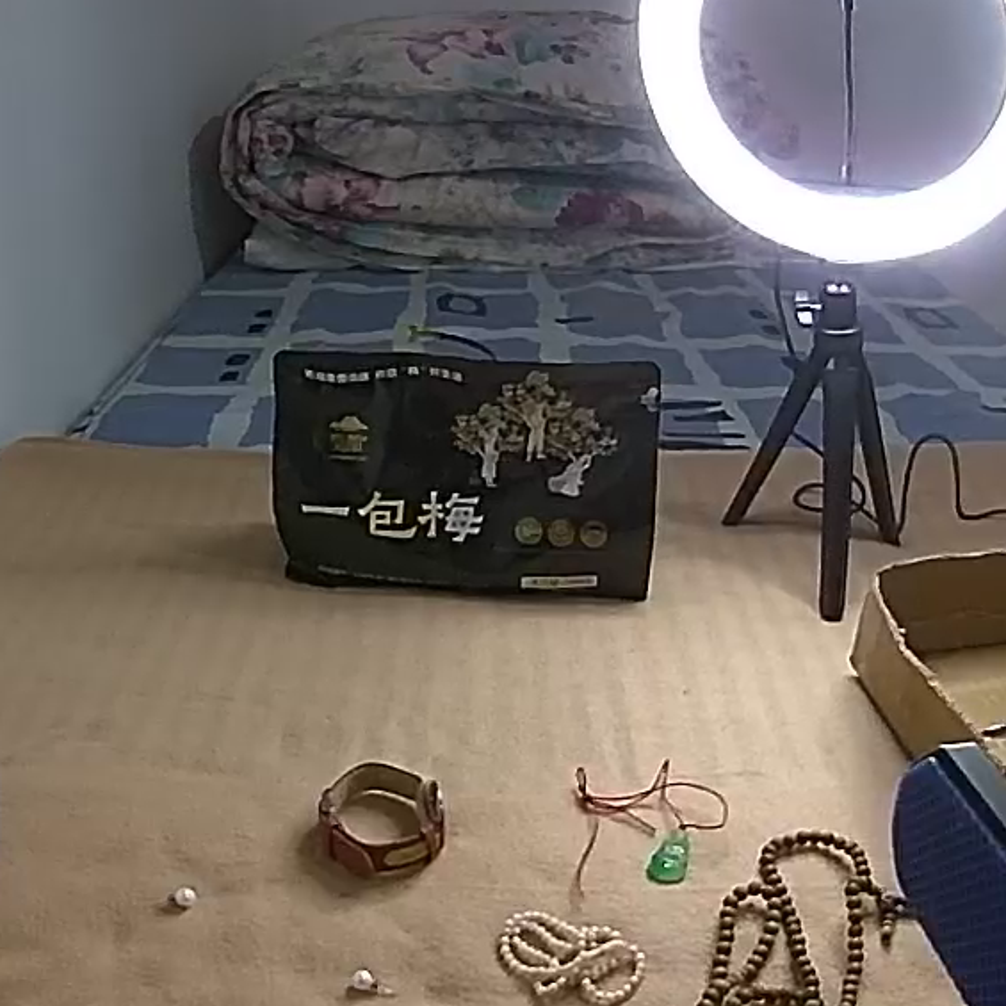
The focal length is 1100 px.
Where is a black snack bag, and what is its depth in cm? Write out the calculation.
Position in the image: (421, 470)
Opposite edges: (272, 465), (656, 481)
Size in pixels = √((656 - 272)² + (481 - 465)²) = 384 px
Real size ≈ 23.3 cm
Depth = focal length · real size / size in pixels = 1100 · 23.3 / 384 = 66.7 cm
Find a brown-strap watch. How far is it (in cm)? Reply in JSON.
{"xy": [371, 855], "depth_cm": 45.1}
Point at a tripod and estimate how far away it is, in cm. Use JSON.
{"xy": [835, 365], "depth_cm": 65.0}
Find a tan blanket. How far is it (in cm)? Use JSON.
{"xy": [173, 695], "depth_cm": 57.5}
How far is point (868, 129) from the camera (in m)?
0.60
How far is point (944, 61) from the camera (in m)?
0.57
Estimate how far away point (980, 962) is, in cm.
8.7
